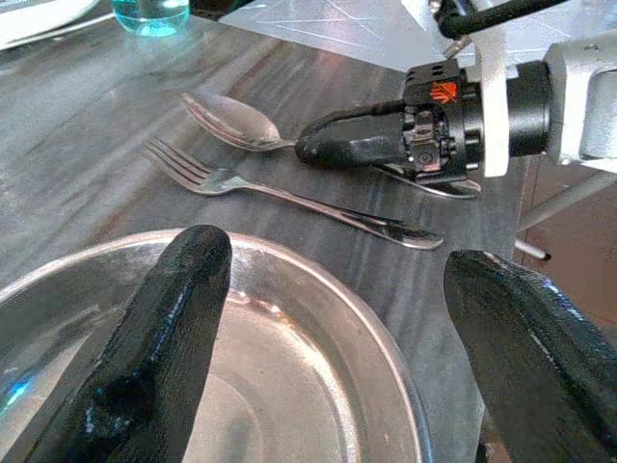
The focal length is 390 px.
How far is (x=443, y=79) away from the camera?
199 millimetres

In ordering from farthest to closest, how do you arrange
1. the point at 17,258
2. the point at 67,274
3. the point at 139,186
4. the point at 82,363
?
the point at 139,186, the point at 17,258, the point at 67,274, the point at 82,363

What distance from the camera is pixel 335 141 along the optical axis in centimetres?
22.6

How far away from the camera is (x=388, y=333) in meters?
0.138

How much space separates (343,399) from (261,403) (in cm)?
3.0

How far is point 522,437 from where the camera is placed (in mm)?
70

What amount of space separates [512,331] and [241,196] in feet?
0.567

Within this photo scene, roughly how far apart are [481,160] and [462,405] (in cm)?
12.0

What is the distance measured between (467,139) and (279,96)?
161mm

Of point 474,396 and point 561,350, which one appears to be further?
point 474,396

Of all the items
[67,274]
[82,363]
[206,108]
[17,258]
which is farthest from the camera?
[206,108]

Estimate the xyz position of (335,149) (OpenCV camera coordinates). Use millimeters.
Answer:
(14, -47, 229)

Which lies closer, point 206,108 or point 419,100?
point 419,100

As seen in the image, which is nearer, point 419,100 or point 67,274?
point 67,274

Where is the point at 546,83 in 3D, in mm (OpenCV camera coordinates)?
(113, -70, 184)

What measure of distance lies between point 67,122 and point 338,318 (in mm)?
239

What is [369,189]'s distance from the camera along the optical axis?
23.3 centimetres

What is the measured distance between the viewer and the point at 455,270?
0.098 metres

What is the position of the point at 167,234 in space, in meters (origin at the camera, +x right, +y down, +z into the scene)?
(-0.057, 0.002, 0.154)

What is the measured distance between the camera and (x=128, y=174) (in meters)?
0.231

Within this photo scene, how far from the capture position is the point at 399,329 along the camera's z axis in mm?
173

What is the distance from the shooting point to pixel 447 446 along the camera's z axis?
0.142 m

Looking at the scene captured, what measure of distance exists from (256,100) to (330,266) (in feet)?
0.537
